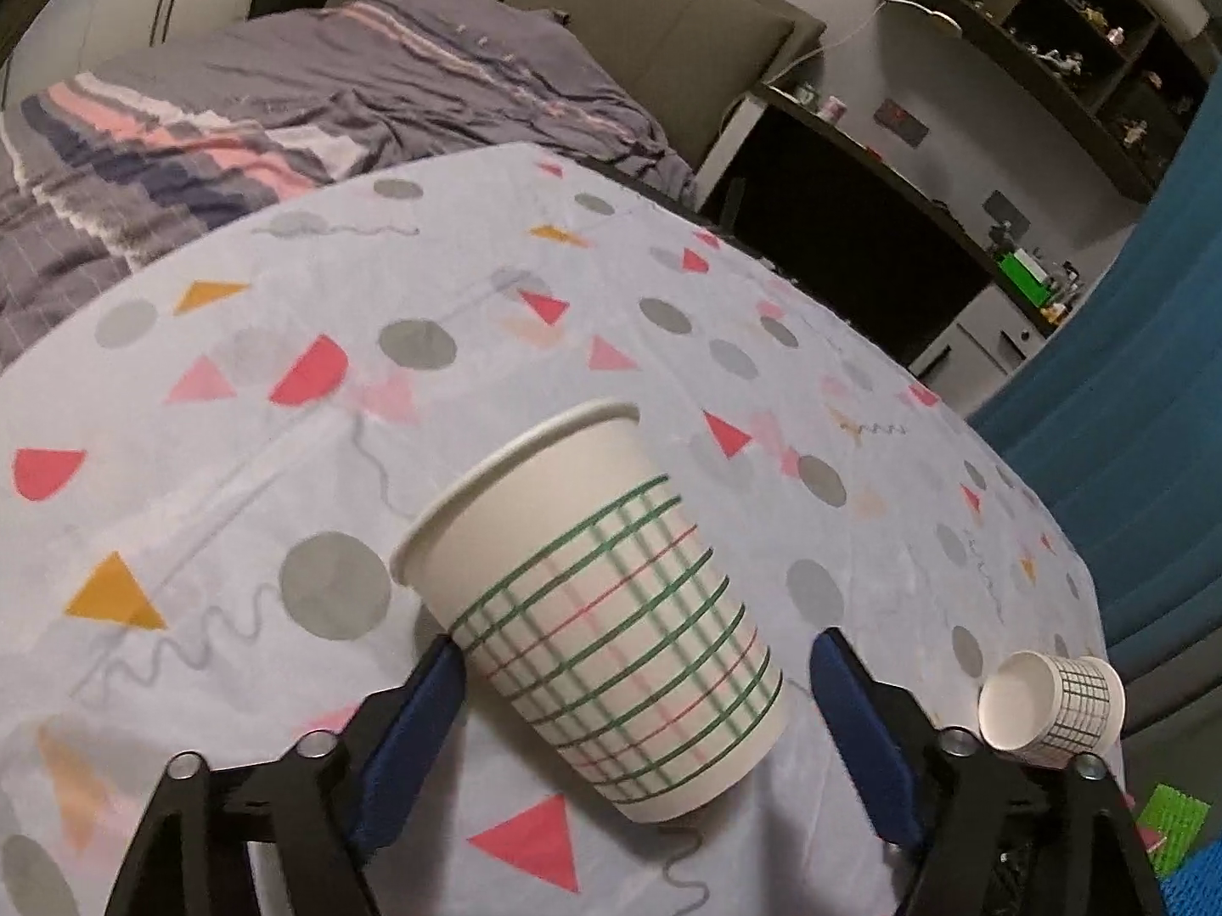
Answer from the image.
which way does the patterned cloth at (194, 481) need to move to get to the checked paper cup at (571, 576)? left or right?
Right
Would you say the checked paper cup is wider than 2 centimeters?
Yes
